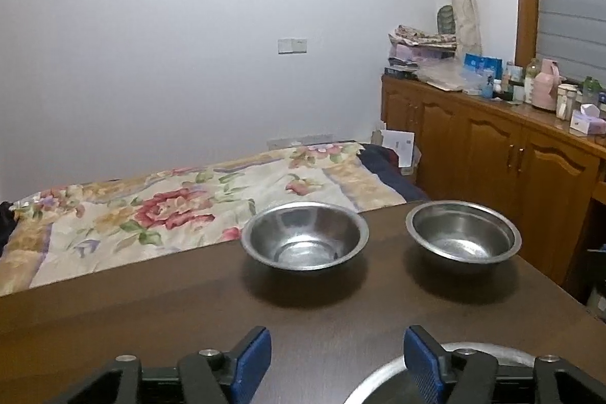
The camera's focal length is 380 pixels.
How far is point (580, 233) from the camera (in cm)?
119.6
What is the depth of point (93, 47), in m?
1.468
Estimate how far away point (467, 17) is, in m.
1.795
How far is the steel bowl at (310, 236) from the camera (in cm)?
39.8
